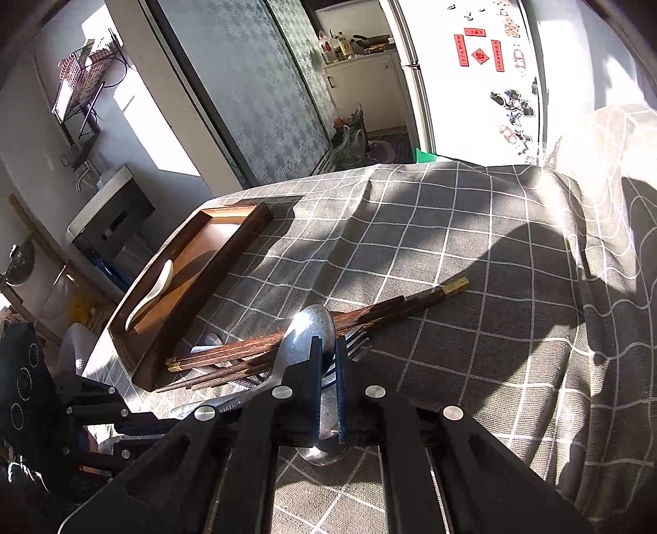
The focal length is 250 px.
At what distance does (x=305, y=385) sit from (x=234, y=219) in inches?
13.05

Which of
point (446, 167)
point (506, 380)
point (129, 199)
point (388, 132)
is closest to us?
point (506, 380)

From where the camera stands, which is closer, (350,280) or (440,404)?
(440,404)

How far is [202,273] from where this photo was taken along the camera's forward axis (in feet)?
0.882

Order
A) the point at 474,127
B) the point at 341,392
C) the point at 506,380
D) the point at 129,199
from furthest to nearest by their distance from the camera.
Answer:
the point at 129,199, the point at 474,127, the point at 506,380, the point at 341,392

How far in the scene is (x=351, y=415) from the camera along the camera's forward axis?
0.234 feet

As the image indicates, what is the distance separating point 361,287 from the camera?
0.209m

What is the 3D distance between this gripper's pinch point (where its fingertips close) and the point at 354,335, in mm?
38

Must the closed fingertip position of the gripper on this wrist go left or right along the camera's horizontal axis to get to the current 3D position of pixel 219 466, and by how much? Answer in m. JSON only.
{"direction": "left", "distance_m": 0.034}

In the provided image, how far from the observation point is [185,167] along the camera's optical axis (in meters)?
0.669

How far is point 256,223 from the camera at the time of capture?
318 millimetres

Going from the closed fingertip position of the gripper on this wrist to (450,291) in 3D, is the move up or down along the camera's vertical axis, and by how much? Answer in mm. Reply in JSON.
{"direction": "up", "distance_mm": 26}

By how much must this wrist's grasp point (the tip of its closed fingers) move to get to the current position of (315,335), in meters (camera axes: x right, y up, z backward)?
(-0.007, 0.005, -0.002)

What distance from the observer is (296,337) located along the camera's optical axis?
0.141 metres

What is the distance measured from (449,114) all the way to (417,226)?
0.587 meters

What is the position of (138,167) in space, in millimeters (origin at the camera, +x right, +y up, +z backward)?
(-734, 423, -707)

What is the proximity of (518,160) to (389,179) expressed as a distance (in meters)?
0.649

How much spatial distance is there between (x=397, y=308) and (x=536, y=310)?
0.108 metres

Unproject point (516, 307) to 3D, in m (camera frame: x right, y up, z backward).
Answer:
(0.137, -0.022, -0.144)

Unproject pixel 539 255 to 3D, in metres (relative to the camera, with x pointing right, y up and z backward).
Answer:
(0.182, 0.018, -0.159)

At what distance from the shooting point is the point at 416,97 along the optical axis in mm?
547

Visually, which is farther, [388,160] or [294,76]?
[388,160]

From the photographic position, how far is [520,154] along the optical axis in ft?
1.784

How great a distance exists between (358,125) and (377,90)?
384 mm

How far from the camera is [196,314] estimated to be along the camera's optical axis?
0.262 meters

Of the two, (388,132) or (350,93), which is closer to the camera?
(350,93)

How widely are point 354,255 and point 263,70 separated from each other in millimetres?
1313
